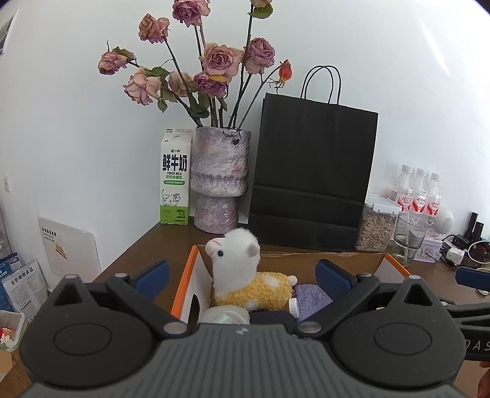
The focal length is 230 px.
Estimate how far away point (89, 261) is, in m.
0.767
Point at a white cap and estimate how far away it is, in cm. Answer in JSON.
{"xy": [293, 302], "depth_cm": 28.0}
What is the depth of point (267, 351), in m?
0.049
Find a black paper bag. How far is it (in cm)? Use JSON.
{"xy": [315, 151], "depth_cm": 45.4}
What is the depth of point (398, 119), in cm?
48.9
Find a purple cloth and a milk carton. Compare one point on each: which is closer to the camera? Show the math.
Purple cloth: pixel (312, 299), depth ≈ 31.5 cm
Milk carton: pixel (177, 140), depth ≈ 49.9 cm
Compare the depths: 31.5 < 49.9
Closer: purple cloth
